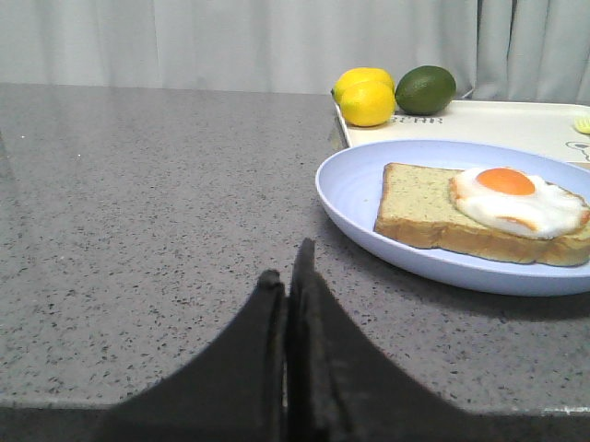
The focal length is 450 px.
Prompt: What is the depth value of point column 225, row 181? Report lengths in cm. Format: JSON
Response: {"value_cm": 40}

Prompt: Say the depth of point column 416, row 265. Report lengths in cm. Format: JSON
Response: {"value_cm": 25}

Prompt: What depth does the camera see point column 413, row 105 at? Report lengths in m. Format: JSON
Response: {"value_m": 0.61}

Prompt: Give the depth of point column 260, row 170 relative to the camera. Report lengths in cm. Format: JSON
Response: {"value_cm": 43}

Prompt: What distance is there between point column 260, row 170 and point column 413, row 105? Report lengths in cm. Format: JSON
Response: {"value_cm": 28}

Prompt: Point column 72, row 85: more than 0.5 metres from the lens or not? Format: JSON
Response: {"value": true}

